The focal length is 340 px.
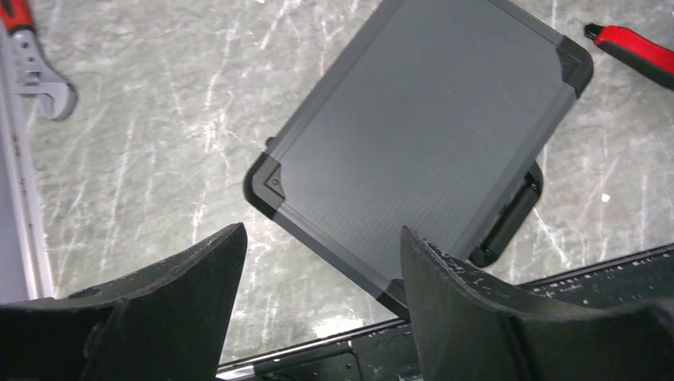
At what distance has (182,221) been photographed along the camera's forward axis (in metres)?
0.414

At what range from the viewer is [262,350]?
400 mm

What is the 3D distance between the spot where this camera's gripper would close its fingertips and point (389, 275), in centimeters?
17.5

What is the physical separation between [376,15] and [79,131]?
1.265ft

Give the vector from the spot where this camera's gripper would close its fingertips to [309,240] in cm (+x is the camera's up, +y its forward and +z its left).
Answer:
(-2.7, 16.4, 1.8)

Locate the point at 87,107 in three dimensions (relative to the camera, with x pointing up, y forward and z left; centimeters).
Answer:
(10.8, 42.9, 31.5)

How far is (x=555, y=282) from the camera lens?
0.407 m

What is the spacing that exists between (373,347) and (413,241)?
317 mm

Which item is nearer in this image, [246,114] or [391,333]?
[391,333]

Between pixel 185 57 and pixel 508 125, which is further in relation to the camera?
pixel 185 57

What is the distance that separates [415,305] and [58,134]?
19.55 inches

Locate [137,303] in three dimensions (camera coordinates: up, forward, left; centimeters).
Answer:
(-2.3, 7.0, 4.1)

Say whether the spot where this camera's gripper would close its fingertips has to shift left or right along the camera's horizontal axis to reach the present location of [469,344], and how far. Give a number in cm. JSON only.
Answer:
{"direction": "right", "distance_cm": 3.5}

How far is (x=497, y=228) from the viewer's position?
1.301 feet

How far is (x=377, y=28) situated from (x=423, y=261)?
0.290 m

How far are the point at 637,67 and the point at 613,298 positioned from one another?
290mm

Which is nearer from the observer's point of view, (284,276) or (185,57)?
(284,276)

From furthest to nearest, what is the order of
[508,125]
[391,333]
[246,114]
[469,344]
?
[246,114], [391,333], [508,125], [469,344]

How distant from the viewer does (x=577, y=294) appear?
0.406m

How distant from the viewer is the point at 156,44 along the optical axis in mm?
438

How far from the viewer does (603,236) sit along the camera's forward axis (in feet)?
1.357

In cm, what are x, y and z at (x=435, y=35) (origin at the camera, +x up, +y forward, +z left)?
(15.3, 33.2, -9.7)

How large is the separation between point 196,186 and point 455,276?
0.387 metres

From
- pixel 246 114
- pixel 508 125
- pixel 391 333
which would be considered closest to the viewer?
pixel 508 125

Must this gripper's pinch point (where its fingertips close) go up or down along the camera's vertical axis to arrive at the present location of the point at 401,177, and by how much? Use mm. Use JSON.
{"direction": "up", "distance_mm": 32}

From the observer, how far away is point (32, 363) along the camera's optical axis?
0.164 ft

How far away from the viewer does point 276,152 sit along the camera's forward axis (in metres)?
0.320
